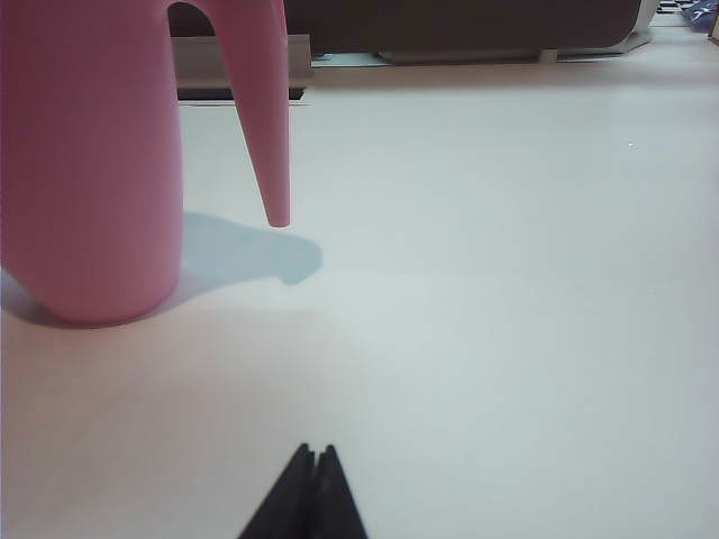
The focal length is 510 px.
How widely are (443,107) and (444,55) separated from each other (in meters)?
0.18

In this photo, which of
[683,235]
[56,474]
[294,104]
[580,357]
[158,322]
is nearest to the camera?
[56,474]

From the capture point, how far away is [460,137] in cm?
53.1

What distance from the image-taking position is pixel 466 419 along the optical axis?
0.25m

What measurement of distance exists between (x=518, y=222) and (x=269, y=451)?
0.25 meters

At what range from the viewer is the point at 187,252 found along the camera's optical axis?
1.243ft

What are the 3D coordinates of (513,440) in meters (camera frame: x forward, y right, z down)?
(0.238, 0.069, 0.080)

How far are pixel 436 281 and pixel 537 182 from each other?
0.552ft

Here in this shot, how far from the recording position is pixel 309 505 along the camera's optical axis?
92 millimetres

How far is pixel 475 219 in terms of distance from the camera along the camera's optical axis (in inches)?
15.66

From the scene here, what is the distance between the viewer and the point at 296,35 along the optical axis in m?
0.71

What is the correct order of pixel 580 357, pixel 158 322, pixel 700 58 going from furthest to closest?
pixel 700 58 → pixel 158 322 → pixel 580 357

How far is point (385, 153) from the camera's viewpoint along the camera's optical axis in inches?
19.97

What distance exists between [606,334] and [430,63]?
576 mm

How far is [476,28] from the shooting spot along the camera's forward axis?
2.331 feet

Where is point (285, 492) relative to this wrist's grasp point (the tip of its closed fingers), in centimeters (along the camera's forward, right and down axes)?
(-1.2, -0.4, 0.0)

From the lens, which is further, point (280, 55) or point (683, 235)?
point (683, 235)

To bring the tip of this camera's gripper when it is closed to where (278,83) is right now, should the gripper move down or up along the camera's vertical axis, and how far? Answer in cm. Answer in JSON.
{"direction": "up", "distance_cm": 12.9}

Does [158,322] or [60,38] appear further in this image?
[158,322]

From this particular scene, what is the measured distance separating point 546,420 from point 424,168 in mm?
284

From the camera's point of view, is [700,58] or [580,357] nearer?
[580,357]

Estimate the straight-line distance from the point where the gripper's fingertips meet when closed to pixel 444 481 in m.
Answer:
0.15

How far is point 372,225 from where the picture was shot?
1.302 ft

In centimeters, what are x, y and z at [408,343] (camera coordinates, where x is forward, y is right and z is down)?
(29.2, 2.4, 4.3)

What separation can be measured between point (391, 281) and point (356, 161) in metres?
0.20

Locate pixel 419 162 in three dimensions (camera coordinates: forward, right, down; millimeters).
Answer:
(487, 51, -101)

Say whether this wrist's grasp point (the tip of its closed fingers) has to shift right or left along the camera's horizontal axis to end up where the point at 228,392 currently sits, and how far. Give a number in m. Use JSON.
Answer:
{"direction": "left", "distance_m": 0.063}
